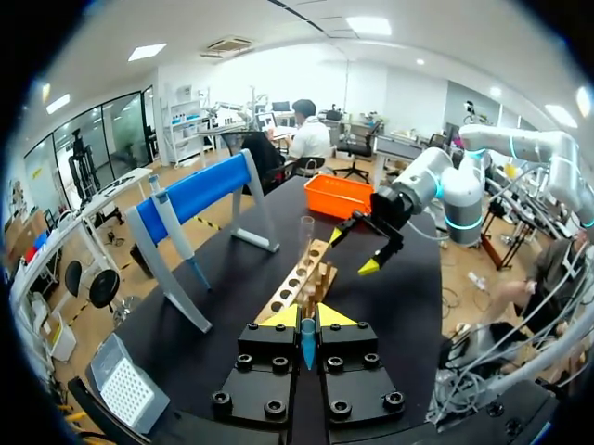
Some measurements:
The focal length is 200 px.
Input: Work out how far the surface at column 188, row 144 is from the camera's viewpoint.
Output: 3.616 m.
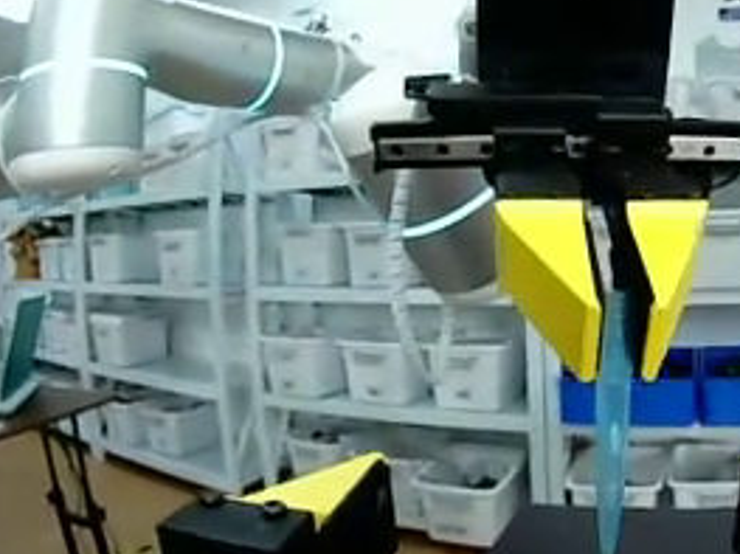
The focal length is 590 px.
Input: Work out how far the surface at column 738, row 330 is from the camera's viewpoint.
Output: 1.938 m.
